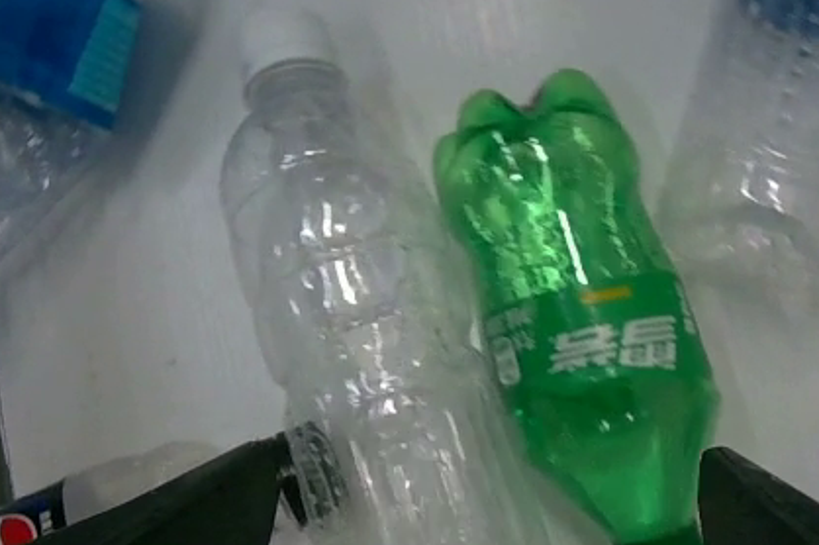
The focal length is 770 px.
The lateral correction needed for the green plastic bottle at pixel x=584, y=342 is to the right.
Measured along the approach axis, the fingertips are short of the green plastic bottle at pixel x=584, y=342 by 2 inches.
